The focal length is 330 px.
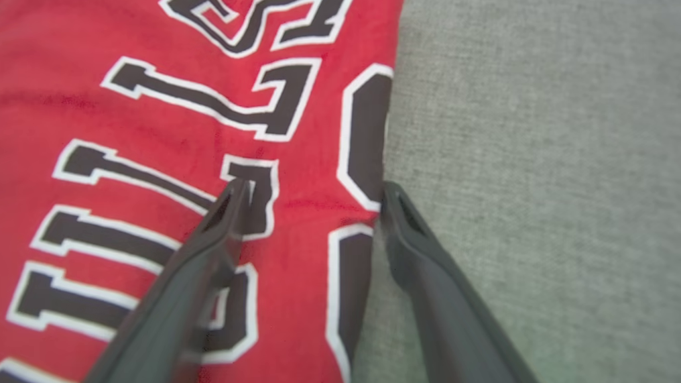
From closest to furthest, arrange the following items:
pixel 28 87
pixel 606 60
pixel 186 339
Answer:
pixel 186 339, pixel 28 87, pixel 606 60

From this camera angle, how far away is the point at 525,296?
0.279ft

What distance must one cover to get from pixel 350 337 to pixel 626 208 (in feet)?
0.27

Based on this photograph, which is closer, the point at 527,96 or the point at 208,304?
the point at 208,304

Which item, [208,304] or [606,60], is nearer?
[208,304]

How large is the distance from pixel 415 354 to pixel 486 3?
12.6 cm

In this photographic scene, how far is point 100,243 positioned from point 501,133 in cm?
11.4

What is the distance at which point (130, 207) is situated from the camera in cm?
8.1

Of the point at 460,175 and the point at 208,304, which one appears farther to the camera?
the point at 460,175

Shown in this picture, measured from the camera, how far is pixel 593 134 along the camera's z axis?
0.10 meters

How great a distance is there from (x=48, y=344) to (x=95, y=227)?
2.7 centimetres

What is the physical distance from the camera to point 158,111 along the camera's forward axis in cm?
9.4

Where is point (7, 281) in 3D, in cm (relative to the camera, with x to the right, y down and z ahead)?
(-7.8, 2.1, 7.0)

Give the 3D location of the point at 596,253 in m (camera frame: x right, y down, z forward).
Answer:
(0.065, 0.016, 0.087)

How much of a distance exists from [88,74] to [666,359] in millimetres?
169

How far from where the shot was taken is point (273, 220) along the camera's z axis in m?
0.09

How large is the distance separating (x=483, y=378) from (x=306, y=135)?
0.233 ft

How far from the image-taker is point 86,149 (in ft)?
0.28

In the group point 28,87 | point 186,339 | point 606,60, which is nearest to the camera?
point 186,339

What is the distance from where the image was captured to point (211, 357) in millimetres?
74

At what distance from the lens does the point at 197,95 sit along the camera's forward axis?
0.329 feet

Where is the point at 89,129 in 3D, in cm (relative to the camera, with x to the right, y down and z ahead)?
(-7.2, -1.8, 8.6)

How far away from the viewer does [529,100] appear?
0.10 meters
